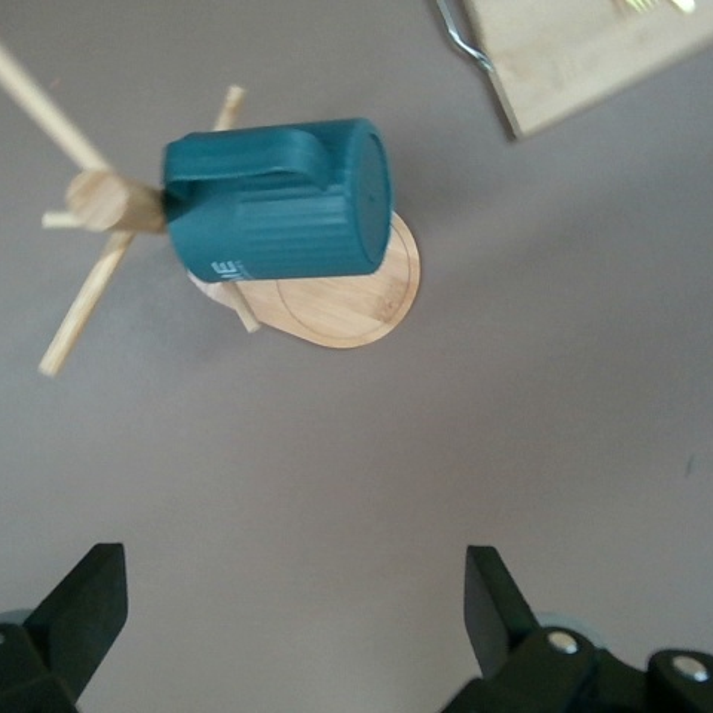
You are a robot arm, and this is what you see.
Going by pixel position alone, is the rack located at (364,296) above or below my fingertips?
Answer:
In the image, the rack located at (364,296) is above the fingertips.
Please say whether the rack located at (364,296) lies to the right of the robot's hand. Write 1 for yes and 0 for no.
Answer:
1
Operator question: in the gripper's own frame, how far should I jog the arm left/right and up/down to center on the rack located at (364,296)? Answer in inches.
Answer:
Move the gripper 1.6 in to the right and 3.6 in up.
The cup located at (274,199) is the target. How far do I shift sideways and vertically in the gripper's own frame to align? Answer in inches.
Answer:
To line the gripper up with the cup located at (274,199) in its own frame, it should move 0.6 in to the left and 5.1 in up.
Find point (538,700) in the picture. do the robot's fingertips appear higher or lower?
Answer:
The robot's fingertips are higher in the picture.
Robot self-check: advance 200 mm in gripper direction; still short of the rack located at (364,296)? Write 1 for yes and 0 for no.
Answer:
1
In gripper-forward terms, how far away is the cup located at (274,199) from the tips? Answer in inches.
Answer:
It's 4.5 in.
